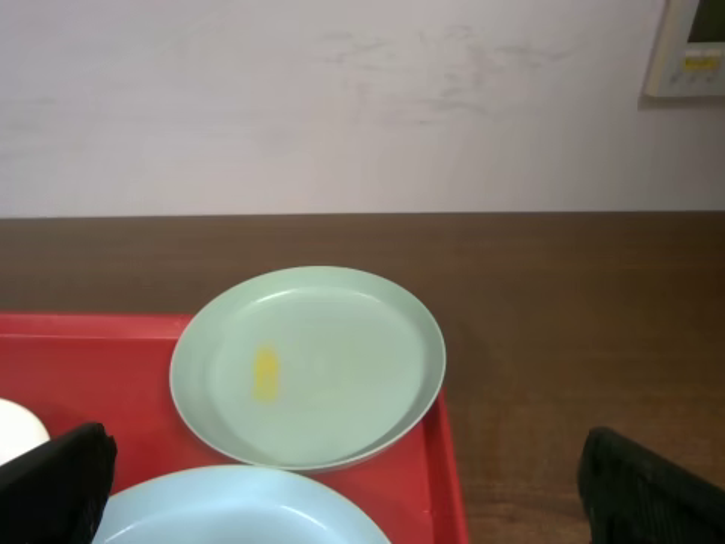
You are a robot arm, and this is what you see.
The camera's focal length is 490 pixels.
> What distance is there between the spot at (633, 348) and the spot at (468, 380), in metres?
0.140 m
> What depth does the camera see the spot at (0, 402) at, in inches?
11.7 in
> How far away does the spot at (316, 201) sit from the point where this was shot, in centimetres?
61.7 cm
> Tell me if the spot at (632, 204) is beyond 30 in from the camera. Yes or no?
no
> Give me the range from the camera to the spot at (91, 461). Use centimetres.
8.6 cm
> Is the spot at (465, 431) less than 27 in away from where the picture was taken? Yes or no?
yes
